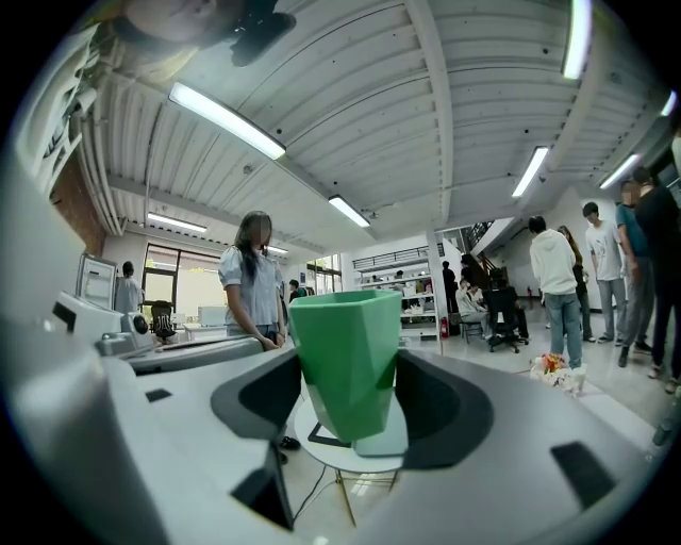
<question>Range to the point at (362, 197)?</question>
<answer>2.830 meters</answer>
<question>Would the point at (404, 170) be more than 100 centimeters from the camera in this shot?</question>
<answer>yes</answer>
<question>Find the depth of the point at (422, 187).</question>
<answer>2.549 meters</answer>
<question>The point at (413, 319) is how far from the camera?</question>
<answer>3.830 meters</answer>
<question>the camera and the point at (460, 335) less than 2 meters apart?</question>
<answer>no</answer>
